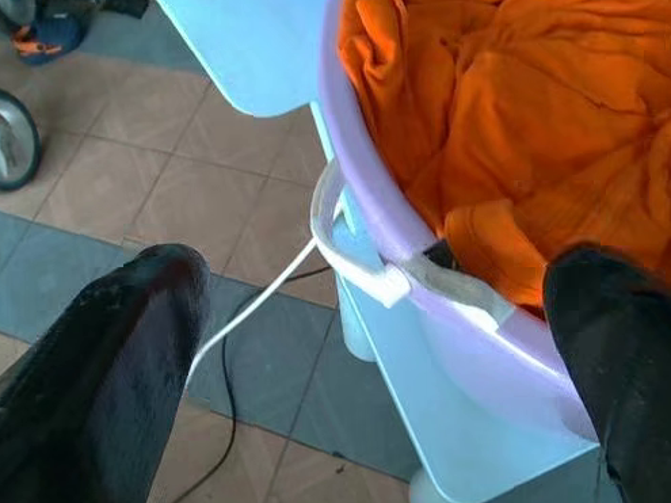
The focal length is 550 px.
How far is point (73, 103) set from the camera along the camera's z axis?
1.038 meters

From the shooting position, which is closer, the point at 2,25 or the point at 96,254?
the point at 96,254

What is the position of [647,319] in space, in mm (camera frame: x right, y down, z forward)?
(41, 9, 71)

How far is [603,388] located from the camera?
8.2 cm

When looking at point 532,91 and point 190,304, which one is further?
point 532,91

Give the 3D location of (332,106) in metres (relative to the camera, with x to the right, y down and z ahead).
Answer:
(-0.001, -0.055, 0.208)

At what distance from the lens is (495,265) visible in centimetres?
15.1

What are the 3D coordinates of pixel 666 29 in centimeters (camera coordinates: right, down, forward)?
(16.3, -11.0, 26.4)

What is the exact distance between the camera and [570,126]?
0.797 ft

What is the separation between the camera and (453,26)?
0.265 m

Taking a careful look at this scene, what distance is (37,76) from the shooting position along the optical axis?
1076 mm

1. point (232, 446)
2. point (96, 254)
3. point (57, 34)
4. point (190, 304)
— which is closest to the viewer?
point (190, 304)

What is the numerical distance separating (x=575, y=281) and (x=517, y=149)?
146 millimetres

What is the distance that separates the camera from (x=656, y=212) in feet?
0.733

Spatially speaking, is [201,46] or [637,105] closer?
[637,105]

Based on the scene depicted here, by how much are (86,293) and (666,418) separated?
0.077m

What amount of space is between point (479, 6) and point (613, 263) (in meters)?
0.226

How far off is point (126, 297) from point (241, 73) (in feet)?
1.002

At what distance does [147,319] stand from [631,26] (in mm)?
288

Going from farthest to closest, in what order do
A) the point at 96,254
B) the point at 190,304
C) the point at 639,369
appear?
the point at 96,254 → the point at 190,304 → the point at 639,369

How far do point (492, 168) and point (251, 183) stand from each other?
2.450 feet

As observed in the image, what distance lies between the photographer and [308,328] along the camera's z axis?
2.721ft

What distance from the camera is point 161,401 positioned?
83 millimetres
